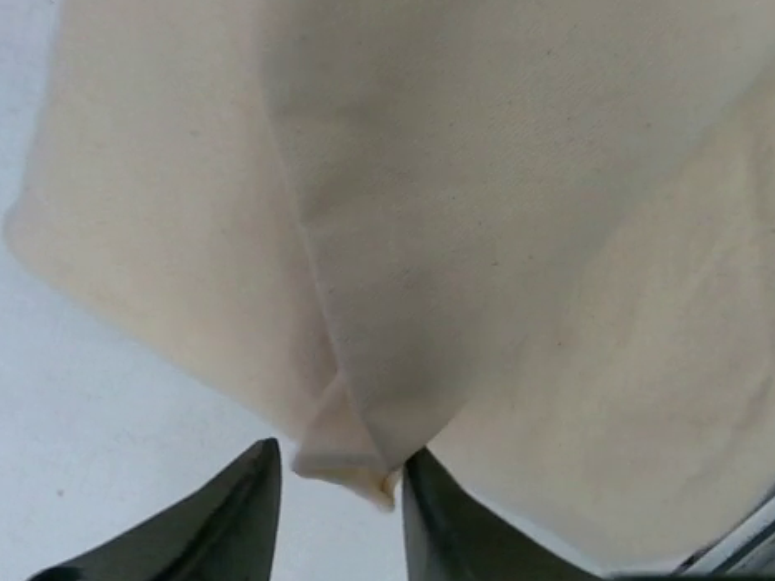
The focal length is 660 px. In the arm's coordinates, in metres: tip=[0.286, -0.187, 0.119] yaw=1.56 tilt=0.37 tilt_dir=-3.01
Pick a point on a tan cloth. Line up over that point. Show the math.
Tan cloth: at (492, 198)
Going straight down, the gripper lands at: (371, 284)
Gap right in the picture ≈ 0.033 m
Gap up in the picture ≈ 0.048 m
Picture right, in the arm's axes = (cos(yaw), sin(yaw)) = (cos(1.56), sin(1.56)) = (0.011, 1.000)
Picture up, in the arm's axes = (-sin(yaw), cos(yaw)) = (-1.000, 0.011)
Move = gap right * picture right + gap up * picture up = 0.033 * (0.011, 1.000) + 0.048 * (-1.000, 0.011) = (-0.048, 0.034) m
Goal = tip + move = (0.286, -0.187) + (-0.048, 0.034) = (0.238, -0.153) m
Length of the move = sqrt((-0.048)^2 + 0.034^2) = 0.059 m
Lined up before moving (within 0.02 m)? 0.059 >= 0.02, so no
